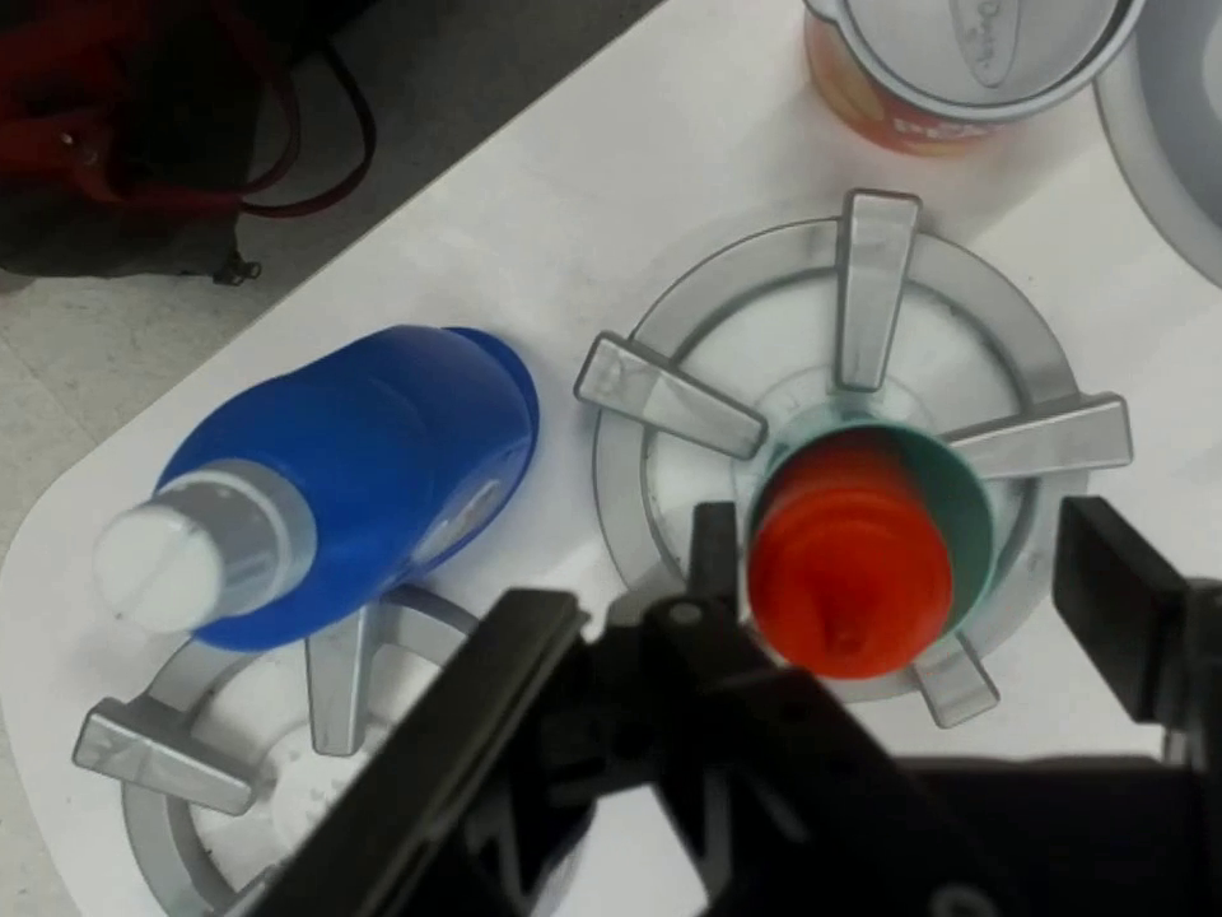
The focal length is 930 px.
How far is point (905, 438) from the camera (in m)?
0.172
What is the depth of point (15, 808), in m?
0.774
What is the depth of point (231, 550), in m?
0.138
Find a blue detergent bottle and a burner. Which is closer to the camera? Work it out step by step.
Blue detergent bottle: pixel (350, 469), depth ~ 16.5 cm
Burner: pixel (842, 322), depth ~ 22.8 cm
Compare the depths: 16.5 < 22.8
Closer: blue detergent bottle
